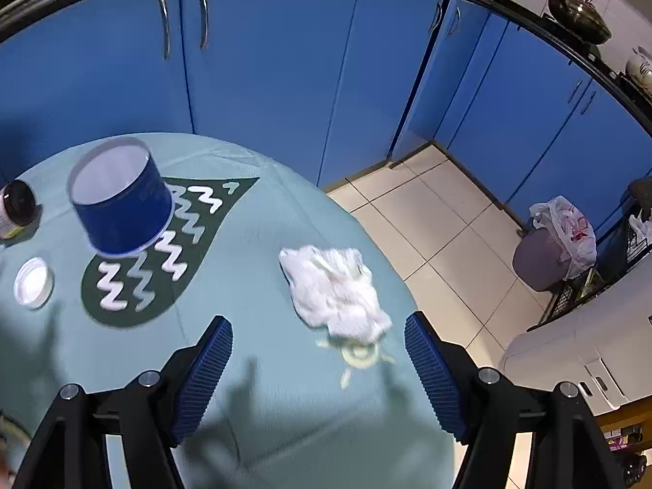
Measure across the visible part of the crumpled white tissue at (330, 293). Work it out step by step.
Real size ≈ 5.0 cm
Edge pixels: (295, 309), (371, 277)
Apparent size = sqrt((371 - 295)^2 + (309 - 277)^2) = 82 px
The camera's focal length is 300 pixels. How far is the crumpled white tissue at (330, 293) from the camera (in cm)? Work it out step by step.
Depth = focal length * real size / apparent size = 300 * 5.0 / 82 = 18.3 cm
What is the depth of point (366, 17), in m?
0.55
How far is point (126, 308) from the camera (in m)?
0.17
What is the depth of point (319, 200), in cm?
24.7
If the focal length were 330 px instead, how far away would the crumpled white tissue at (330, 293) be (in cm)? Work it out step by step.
Depth = focal length * real size / apparent size = 330 * 5.0 / 82 = 20.1 cm
